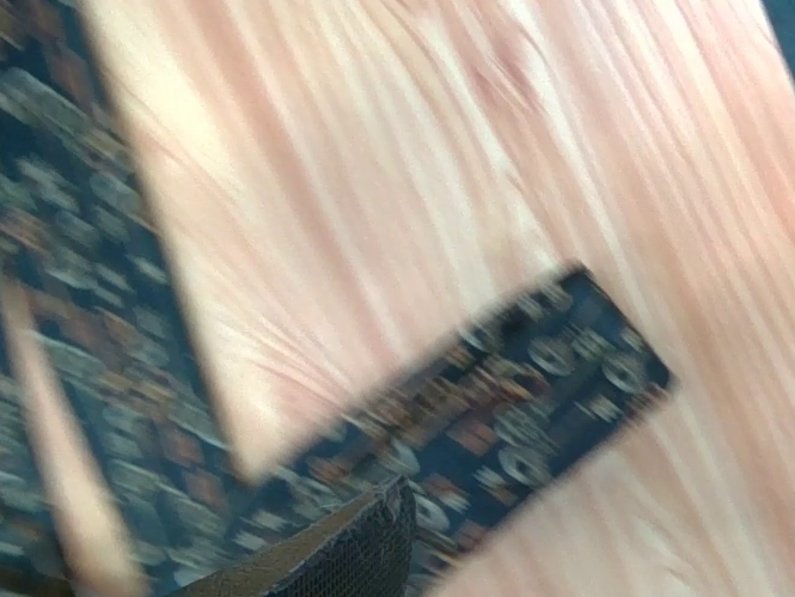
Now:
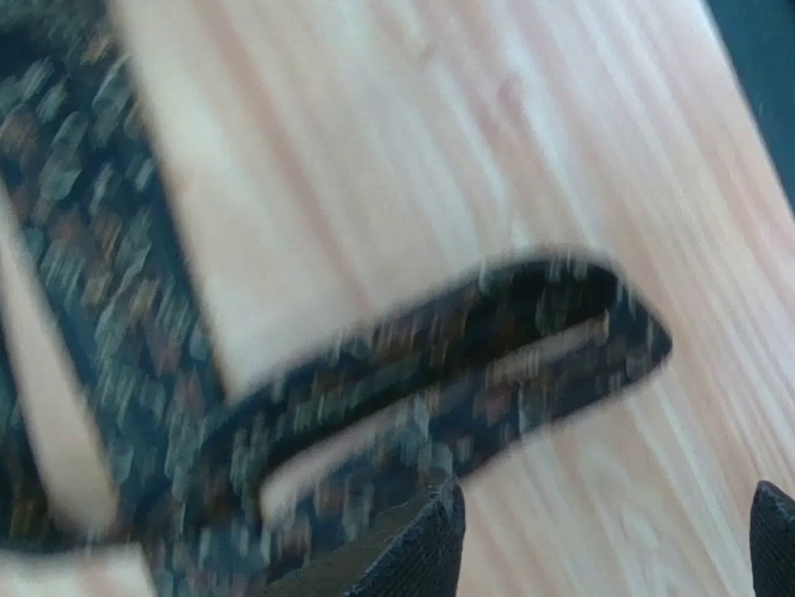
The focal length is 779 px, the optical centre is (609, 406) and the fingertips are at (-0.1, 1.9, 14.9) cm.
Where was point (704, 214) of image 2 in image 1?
[733, 191]
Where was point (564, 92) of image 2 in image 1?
[572, 49]
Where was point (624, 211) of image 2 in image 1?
[641, 187]
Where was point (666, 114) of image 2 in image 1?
[690, 71]
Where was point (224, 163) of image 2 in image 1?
[225, 173]
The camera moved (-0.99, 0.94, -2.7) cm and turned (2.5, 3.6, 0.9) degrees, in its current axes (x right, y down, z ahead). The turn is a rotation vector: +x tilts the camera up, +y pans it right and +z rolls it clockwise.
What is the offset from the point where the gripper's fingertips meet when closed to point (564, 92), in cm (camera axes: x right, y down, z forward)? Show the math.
Match in image 1: (572, 49)
Lens distortion: small
Corrected for the turn = (572, 49) rotated by (-2.5, -3.6, -0.9) degrees = (519, 89)
Disparity in x = 519 - 564 = -45 px
Pixels from centre = 519 - 609 = -90 px
Depth = (focal length · move right - pixels from centre · move ahead) / disparity = (779 · (-0.99) - (-90) · (-2.7)) / (-45) = (-771.21 - 243) / (-45) = -1014.21 / (-45) = 22.5 cm
Right of the camera = (x - centre x) · depth / focal length = (564 - 609) · 22.5 / 779 = -1.3 cm
Down from the camera = (y - centre y) · depth / focal length = (92 - 406) · 22.5 / 779 = -9.1 cm
Offset = (right, down, depth) - fingertips = (-1.3, -9.1, 22.5) - (-0.1, 1.9, 14.9) = (-1.2, -11.0, 7.6) cm
Between the fingers? no
